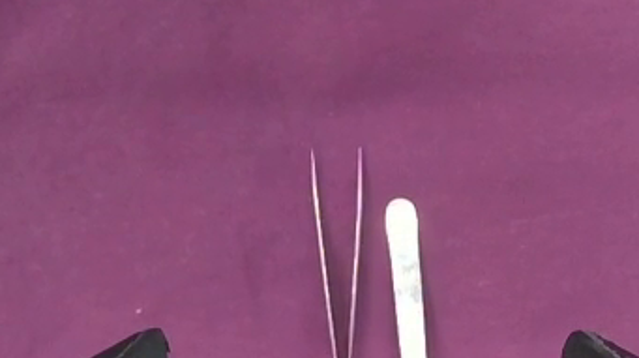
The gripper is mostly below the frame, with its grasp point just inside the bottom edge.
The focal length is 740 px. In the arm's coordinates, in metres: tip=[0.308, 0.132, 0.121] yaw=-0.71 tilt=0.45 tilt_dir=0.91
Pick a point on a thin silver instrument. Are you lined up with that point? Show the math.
Thin silver instrument: pixel (400, 212)
Spot straight below the gripper: (376, 180)
Error right in the image ~ 0.008 m
Error up in the image ~ -0.012 m
Image right, in the arm's axes = (cos(yaw), sin(yaw)) = (cos(-0.71), sin(-0.71)) = (0.758, -0.652)
Image up, in the arm's axes = (-sin(yaw), cos(yaw)) = (0.652, 0.758)
Move = error right * image right + error up * image up = 0.008 * (0.758, -0.652) + (-0.012) * (0.652, 0.758) = (-0.002, -0.014) m
Target = tip + move = (0.308, 0.132) + (-0.002, -0.014) = (0.306, 0.118) m
Distance to move = sqrt((-0.002)**2 + (-0.014)**2) = 0.014 m
Lined up (within 0.02 m)? 0.014 < 0.02, so yes
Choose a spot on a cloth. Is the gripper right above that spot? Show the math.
Cloth: pixel (66, 32)
Spot straight below the gripper: (376, 180)
Error right in the image ~ -0.096 m
Error up in the image ~ 0.049 m
Image right, in the arm's axes = (cos(yaw), sin(yaw)) = (cos(-0.71), sin(-0.71)) = (0.758, -0.652)
Image up, in the arm's axes = (-sin(yaw), cos(yaw)) = (0.652, 0.758)
Move = error right * image right + error up * image up = -0.096 * (0.758, -0.652) + 0.049 * (0.652, 0.758) = (-0.041, 0.100) m
Target = tip + move = (0.308, 0.132) + (-0.041, 0.100) = (0.267, 0.232) m
Distance to move = sqrt((-0.041)**2 + 0.100**2) = 0.108 m
Lined up (within 0.02 m)? 0.108 >= 0.02, so no
